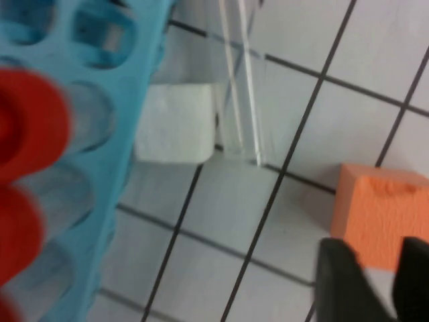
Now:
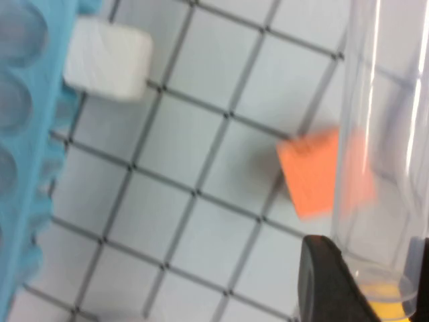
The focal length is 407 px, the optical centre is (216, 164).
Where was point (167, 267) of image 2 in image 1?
out of view
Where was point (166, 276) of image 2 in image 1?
out of view
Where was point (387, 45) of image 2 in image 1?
out of view
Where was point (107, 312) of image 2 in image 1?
out of view
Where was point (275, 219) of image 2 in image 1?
hidden
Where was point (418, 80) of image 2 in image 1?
out of view
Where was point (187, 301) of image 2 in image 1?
out of view
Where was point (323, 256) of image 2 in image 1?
on the gripper
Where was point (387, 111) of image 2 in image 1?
out of view
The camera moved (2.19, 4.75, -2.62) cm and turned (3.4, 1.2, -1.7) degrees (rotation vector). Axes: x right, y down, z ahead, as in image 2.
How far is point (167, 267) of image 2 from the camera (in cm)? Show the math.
Same point in image 1: out of view, so can't triangulate
Depth: about 26.6 cm
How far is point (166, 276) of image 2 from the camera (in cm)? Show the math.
Same point in image 1: out of view, so can't triangulate
Depth: about 26.7 cm
